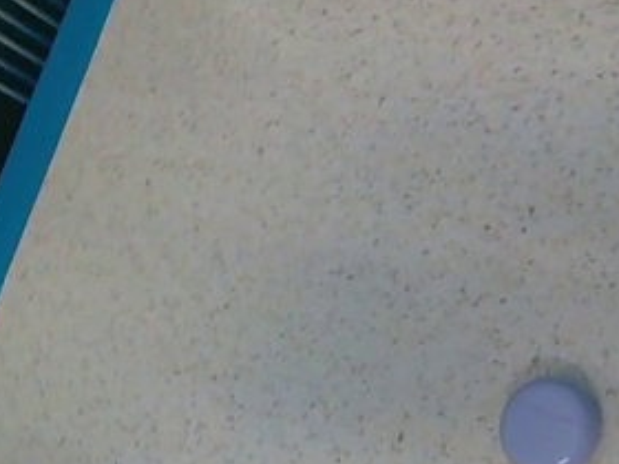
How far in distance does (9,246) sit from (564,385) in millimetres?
508

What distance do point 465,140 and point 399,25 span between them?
0.11 meters

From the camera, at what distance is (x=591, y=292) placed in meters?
0.42

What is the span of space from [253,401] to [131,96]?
294 mm

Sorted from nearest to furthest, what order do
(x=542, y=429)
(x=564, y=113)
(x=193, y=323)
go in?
1. (x=542, y=429)
2. (x=564, y=113)
3. (x=193, y=323)

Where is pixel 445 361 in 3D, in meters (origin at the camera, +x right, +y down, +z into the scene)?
(0.073, 0.070, 0.459)

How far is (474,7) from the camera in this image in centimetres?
53.9

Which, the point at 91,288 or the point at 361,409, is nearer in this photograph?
the point at 361,409

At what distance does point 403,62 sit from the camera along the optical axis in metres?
0.56

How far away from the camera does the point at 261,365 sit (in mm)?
535

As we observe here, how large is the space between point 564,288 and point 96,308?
13.89 inches

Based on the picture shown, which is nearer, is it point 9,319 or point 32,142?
point 9,319

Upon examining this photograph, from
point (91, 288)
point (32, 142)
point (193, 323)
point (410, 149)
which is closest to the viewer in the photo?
point (410, 149)

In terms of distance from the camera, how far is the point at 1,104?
2.606 feet

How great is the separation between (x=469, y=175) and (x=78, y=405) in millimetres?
318

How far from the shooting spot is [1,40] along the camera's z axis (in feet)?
2.59

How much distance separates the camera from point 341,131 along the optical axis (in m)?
0.57

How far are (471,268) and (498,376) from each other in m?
0.07

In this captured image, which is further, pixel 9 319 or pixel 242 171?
pixel 9 319

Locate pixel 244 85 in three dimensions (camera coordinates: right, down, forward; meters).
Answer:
(-0.043, -0.102, 0.639)

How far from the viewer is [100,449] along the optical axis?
1.937ft

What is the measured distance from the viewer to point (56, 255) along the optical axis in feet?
2.28

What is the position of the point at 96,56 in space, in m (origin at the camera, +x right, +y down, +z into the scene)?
(-0.170, -0.141, 0.761)
